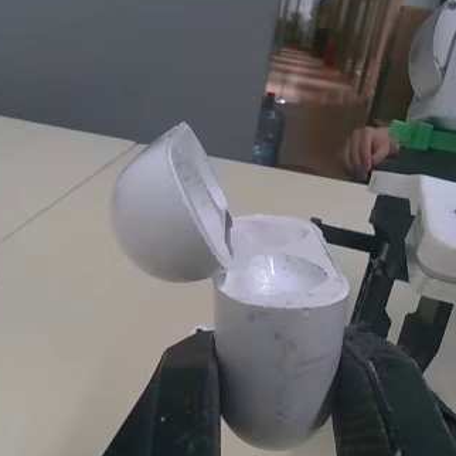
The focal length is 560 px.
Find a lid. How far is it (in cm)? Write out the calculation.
Pixel: (170, 208)
Edges: (142, 151), (199, 279)
Span in the image = √((199 − 142)² + (279 − 151)²) = 140 px
Real span ≈ 2.1 cm
Depth = focal length × real span ÷ span in the image = 560 × 2.1 ÷ 140 = 8.4 cm
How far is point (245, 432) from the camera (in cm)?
8.6
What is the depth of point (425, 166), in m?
0.251
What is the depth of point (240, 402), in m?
0.084
